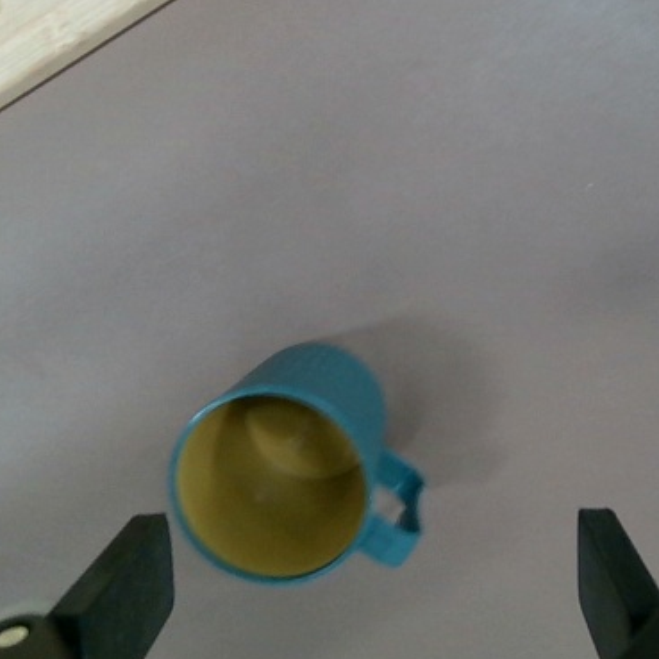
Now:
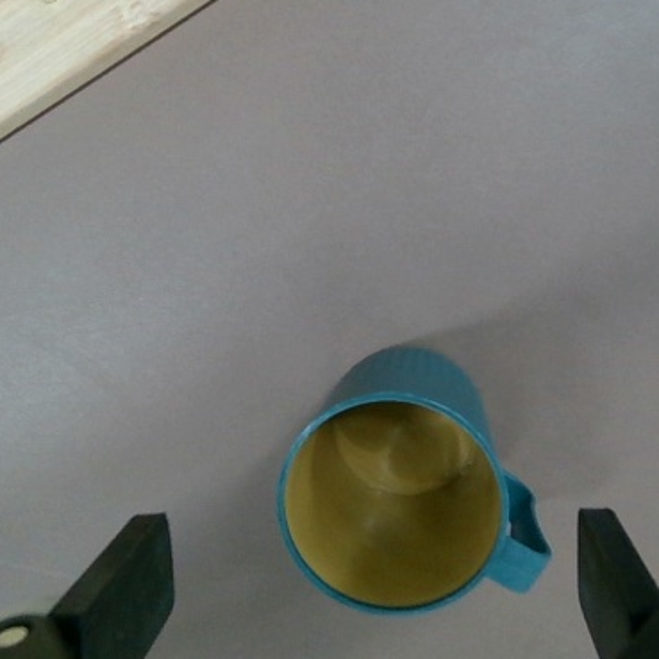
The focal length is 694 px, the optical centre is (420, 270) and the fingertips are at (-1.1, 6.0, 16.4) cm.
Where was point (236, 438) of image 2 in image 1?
[158, 424]
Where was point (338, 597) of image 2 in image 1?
[223, 566]
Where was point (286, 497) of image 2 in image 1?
[178, 476]
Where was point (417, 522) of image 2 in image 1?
[300, 502]
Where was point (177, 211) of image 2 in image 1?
[106, 215]
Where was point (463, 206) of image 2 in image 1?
[368, 216]
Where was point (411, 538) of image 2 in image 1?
[294, 516]
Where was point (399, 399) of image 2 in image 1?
[278, 392]
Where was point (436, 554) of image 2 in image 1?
[315, 531]
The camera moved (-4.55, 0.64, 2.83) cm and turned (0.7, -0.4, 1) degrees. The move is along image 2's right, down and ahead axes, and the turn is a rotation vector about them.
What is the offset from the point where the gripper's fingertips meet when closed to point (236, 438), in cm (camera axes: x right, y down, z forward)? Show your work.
Same point in image 1: (158, 424)
Lens distortion: small
With the camera's turn undone = (158, 424) rotated by (-0.7, 0.4, -1) degrees = (166, 437)
Shift in x = 166 - 236 = -70 px
Pixels from centre = 166 - 420 = -254 px
Depth = (focal length * move right - pixels from centre * move ahead) / shift = (694 * (-4.55) - (-254) * 2.83) / (-70) = (-3157.7 - (-718.82)) / (-70) = -2438.88 / (-70) = 34.8 cm
Right of the camera = (x - centre x) * depth / focal length = (236 - 420) * 34.8 / 694 = -9.2 cm
Down from the camera = (y - centre y) * depth / focal length = (438 - 270) * 34.8 / 694 = 8.4 cm
From the fingertips = (right, down, depth) - fingertips = (-9.2, 8.4, 34.8) - (-1.1, 6.0, 16.4) = (-8.1, 2.4, 18.4) cm
Between the fingers? no
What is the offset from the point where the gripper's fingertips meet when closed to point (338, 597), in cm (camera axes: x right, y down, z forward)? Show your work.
Same point in image 1: (223, 566)
Lens distortion: small
With the camera's turn undone = (223, 566) rotated by (-0.7, 0.4, -1) degrees = (232, 579)
Shift in x = 232 - 338 = -106 px
Pixels from centre = 232 - 420 = -188 px
Depth = (focal length * move right - pixels from centre * move ahead) / shift = (694 * (-4.55) - (-188) * 2.83) / (-106) = (-3157.7 - (-532.04)) / (-106) = -2625.66 / (-106) = 24.8 cm
Right of the camera = (x - centre x) * depth / focal length = (338 - 420) * 24.8 / 694 = -2.9 cm
Down from the camera = (y - centre y) * depth / focal length = (597 - 270) * 24.8 / 694 = 11.7 cm
From the fingertips = (right, down, depth) - fingertips = (-2.9, 11.7, 24.8) - (-1.1, 6.0, 16.4) = (-1.8, 5.7, 8.4) cm
Between the fingers? no
